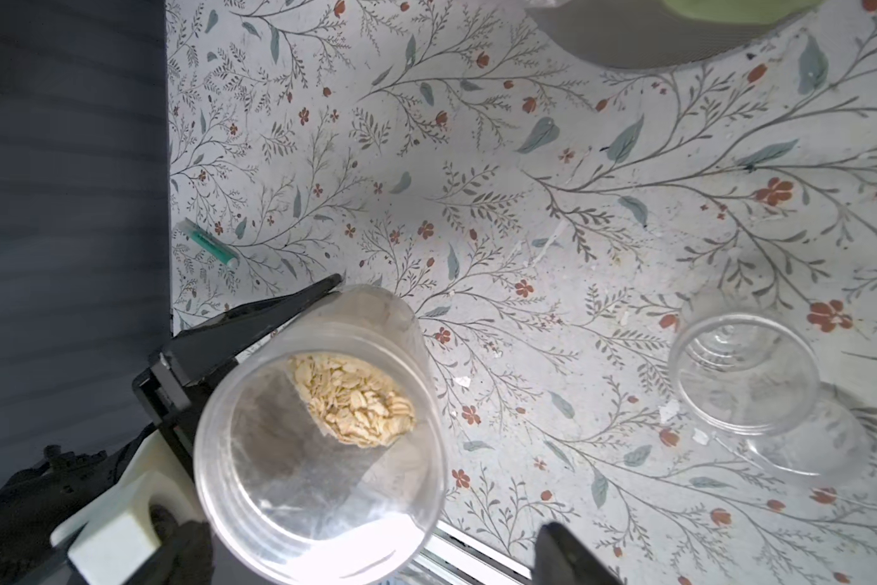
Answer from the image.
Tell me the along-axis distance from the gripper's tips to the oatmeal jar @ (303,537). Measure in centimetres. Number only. 1.5
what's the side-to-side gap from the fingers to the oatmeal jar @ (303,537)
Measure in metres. left 0.020
